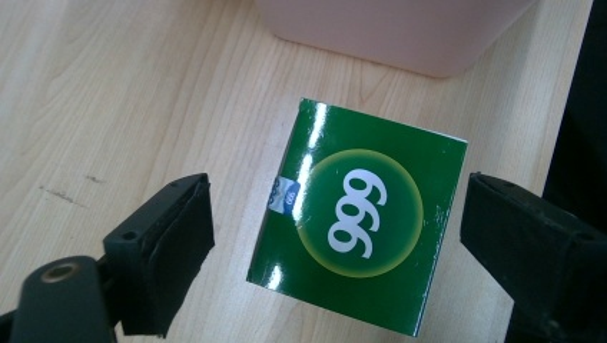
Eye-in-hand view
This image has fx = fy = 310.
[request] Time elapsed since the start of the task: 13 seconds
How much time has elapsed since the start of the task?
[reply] 13 seconds
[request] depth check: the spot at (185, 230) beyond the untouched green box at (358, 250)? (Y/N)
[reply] N.
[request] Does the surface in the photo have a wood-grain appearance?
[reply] Yes, the surface has a wood-grain appearance.
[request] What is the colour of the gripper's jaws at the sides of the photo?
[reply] The gripper's jaws are black.
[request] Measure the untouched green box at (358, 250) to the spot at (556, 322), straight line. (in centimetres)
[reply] Approx. 7.1 cm.
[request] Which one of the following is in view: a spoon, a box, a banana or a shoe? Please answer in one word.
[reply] Box
